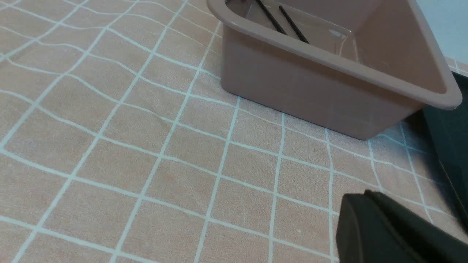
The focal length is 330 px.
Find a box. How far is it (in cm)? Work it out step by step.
Position in the image: (299, 91)
Opposite edges: (221, 69), (450, 69)
Apparent size = 450 - 221 = 229 px
True size ≈ 21.0 cm
Distance from the camera = focal length × true size / apparent size = 330 × 21.0 / 229 = 30.3 cm
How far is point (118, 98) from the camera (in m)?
0.27
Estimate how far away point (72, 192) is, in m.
0.21
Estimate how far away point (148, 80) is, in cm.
29.9
